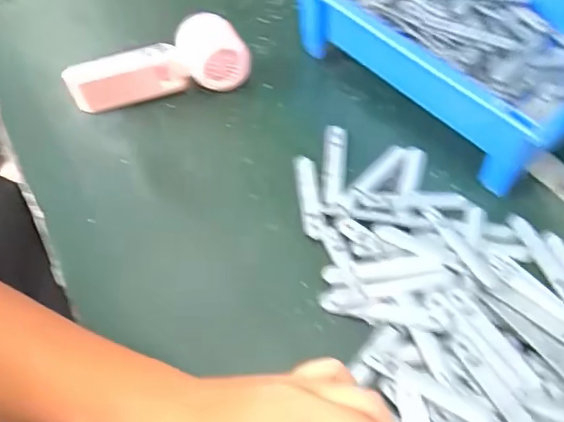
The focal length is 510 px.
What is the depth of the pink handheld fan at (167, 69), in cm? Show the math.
Edges: (62, 79), (248, 47)
Physical size: about 18.8 cm
Size in pixels = sqrt((248 - 62)^2 + (79 - 47)^2) = 189 px
Distance from the camera = focal length * physical size / size in pixels = 510 * 18.8 / 189 = 50.7 cm
